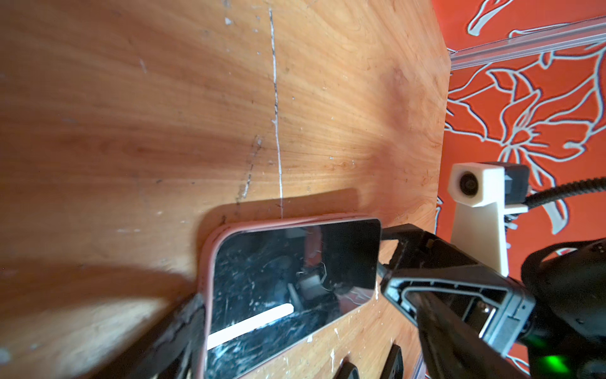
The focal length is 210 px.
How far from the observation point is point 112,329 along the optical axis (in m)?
0.077

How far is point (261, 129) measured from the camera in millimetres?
118

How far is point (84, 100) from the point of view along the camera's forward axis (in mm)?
67

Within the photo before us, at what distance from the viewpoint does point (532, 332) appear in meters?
0.189

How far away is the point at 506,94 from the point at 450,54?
169 mm

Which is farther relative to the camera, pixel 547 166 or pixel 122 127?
pixel 547 166

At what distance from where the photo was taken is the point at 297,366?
162 mm

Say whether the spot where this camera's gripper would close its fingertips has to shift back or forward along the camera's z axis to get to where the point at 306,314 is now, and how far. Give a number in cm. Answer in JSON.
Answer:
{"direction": "forward", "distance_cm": 4.3}

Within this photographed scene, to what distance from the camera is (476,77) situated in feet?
1.858

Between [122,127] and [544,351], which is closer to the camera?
[122,127]

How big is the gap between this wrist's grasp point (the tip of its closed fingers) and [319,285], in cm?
5.3

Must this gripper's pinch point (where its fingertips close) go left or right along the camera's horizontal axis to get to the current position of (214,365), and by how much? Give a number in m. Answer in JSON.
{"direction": "left", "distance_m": 0.042}

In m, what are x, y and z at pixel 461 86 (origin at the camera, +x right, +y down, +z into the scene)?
(0.423, -0.247, 0.586)

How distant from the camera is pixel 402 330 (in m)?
0.400

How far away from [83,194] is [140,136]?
24mm

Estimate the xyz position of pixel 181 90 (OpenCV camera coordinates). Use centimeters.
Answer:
(-5.2, -3.5, 8.7)

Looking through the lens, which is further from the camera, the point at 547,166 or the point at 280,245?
the point at 547,166

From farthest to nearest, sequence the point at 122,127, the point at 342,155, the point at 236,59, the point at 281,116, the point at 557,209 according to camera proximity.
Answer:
the point at 557,209 > the point at 342,155 > the point at 281,116 > the point at 236,59 > the point at 122,127

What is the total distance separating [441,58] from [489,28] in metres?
0.148

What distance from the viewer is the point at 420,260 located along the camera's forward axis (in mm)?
218

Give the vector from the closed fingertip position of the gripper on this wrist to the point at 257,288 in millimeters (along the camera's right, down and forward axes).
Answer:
(-25, 0, 16)

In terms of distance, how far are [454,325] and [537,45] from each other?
2.323 feet

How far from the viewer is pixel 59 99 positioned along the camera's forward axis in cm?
6.3

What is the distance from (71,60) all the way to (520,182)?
0.871ft

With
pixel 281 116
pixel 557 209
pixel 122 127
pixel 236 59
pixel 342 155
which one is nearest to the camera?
pixel 122 127

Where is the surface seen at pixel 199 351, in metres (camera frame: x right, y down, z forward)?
(-0.047, 0.068, 0.091)

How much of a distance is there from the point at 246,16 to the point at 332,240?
0.132 meters
